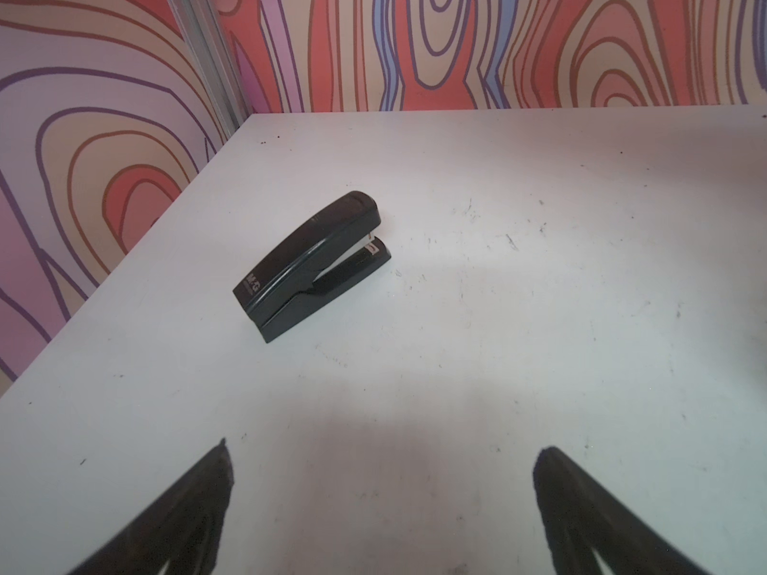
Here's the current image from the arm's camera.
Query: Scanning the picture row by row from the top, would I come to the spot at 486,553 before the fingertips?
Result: no
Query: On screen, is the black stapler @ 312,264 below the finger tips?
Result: no
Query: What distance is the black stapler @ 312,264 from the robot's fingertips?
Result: about 4.8 inches
